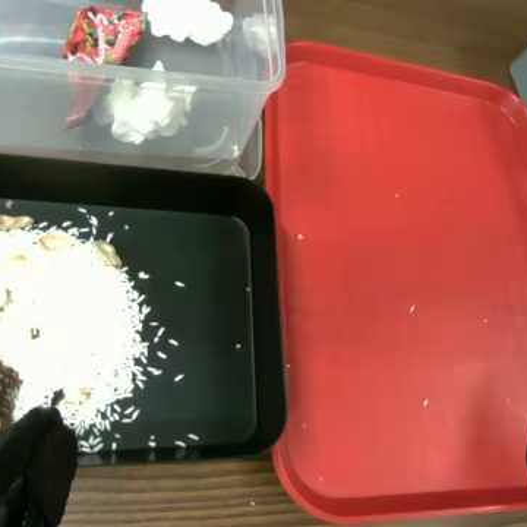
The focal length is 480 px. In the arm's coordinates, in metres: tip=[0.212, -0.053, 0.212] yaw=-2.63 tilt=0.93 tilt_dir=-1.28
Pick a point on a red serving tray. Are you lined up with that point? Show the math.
Red serving tray: at (442, 341)
Going straight down, the gripper lands at: (196, 468)
Gap right in the image ≈ 0.184 m
Gap up in the image ≈ 0.096 m
Image right, in the arm's axes = (cos(yaw), sin(yaw)) = (cos(-2.63), sin(-2.63)) = (-0.872, -0.490)
Image up, in the arm's axes = (-sin(yaw), cos(yaw)) = (0.490, -0.872)
Move = gap right * image right + gap up * image up = 0.184 * (-0.872, -0.490) + 0.096 * (0.490, -0.872) = (-0.113, -0.174) m
Target = tip + move = (0.212, -0.053) + (-0.113, -0.174) = (0.099, -0.227) m
Length of the move = sqrt((-0.113)^2 + (-0.174)^2) = 0.207 m
Lined up (within 0.02 m)? 0.207 >= 0.02, so no
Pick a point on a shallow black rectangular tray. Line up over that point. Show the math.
Shallow black rectangular tray: at (199, 236)
Going straight down, the gripper lands at: (196, 468)
Gap right in the image ≈ -0.013 m
Gap up in the image ≈ 0.158 m
Image right, in the arm's axes = (cos(yaw), sin(yaw)) = (cos(-2.63), sin(-2.63)) = (-0.872, -0.490)
Image up, in the arm's axes = (-sin(yaw), cos(yaw)) = (0.490, -0.872)
Move = gap right * image right + gap up * image up = -0.013 * (-0.872, -0.490) + 0.158 * (0.490, -0.872) = (0.089, -0.131) m
Target = tip + move = (0.212, -0.053) + (0.089, -0.131) = (0.301, -0.184) m
Length of the move = sqrt(0.089^2 + (-0.131)^2) = 0.158 m
Lined up already (within 0.02 m)? 0.158 >= 0.02, so no
